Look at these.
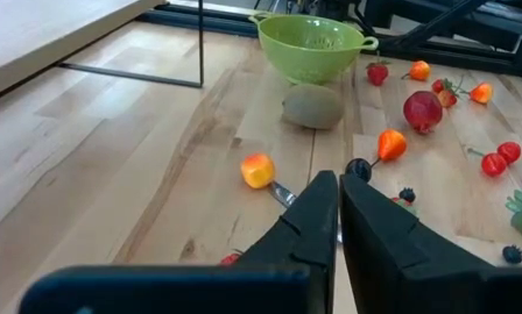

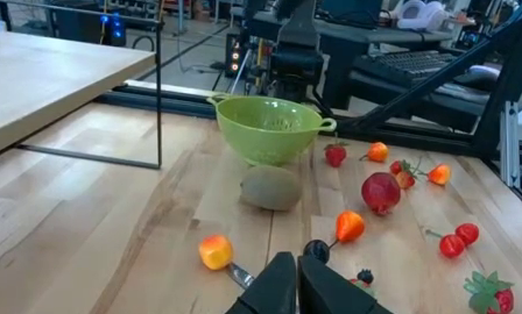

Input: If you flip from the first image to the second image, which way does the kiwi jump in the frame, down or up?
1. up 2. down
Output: 2.
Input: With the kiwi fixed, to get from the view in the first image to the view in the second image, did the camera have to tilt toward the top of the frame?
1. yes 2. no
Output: 1.
